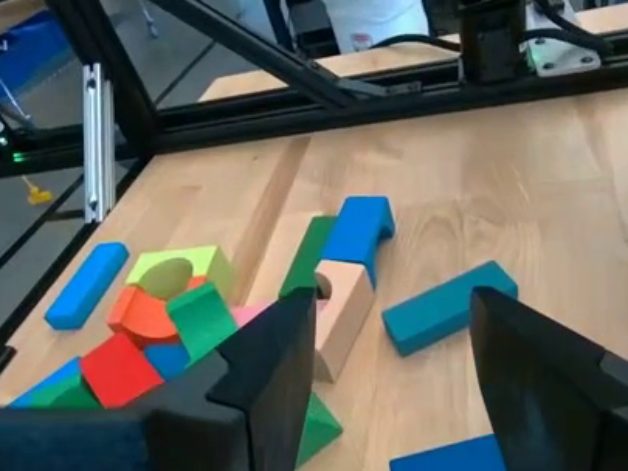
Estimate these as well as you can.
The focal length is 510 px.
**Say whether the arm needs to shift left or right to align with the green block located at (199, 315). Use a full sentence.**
The side of the gripper that the green block located at (199, 315) is on is the left.

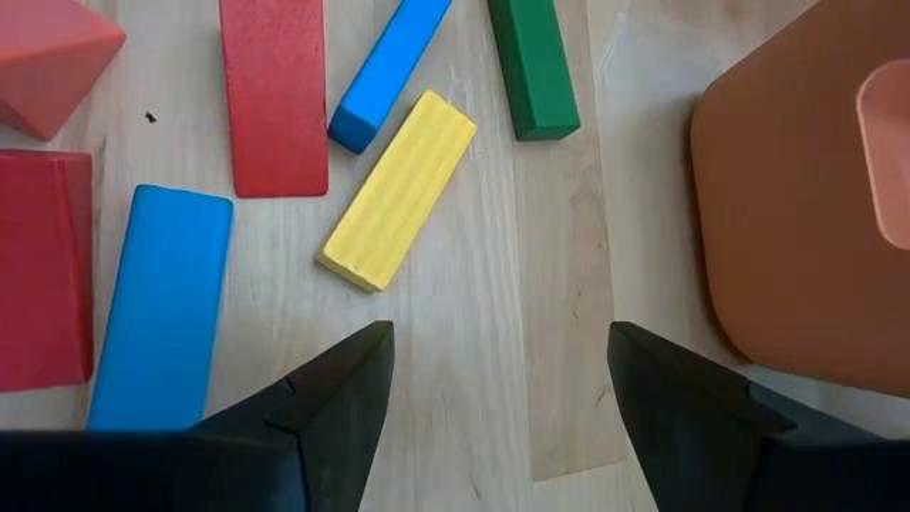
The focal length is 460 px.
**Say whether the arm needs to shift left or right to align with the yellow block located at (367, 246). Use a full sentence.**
The side of the gripper that the yellow block located at (367, 246) is on is the left.

